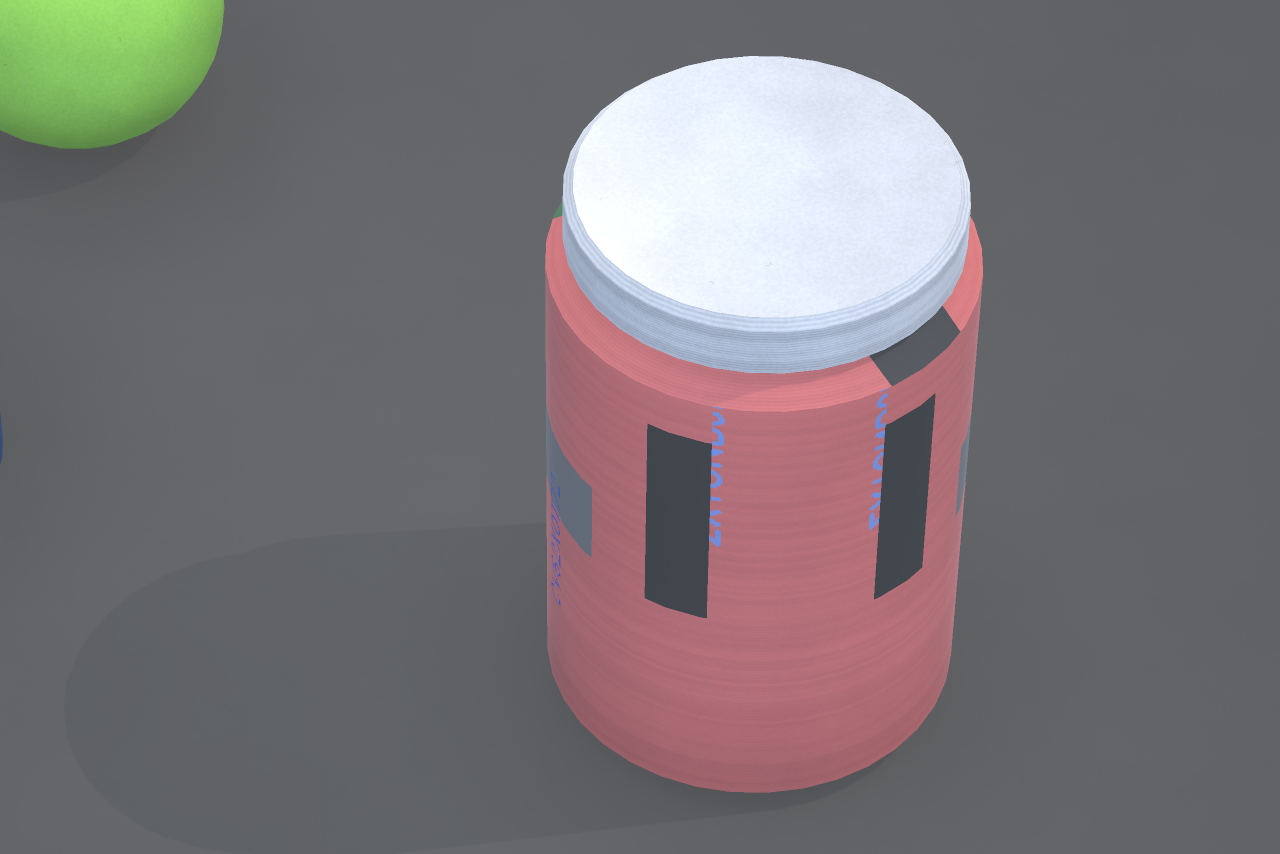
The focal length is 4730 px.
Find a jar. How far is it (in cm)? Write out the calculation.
Position in the image: (757, 421)
Edges: (764, 56), (764, 792)
Size in the image = 792 - 56 = 736 px
Actual size: about 15.6 cm
Distance = focal length * actual size / size in the image = 4730 * 15.6 / 736 = 100.3 cm
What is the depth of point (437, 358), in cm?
109.7
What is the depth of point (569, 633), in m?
0.997
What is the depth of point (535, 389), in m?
1.090
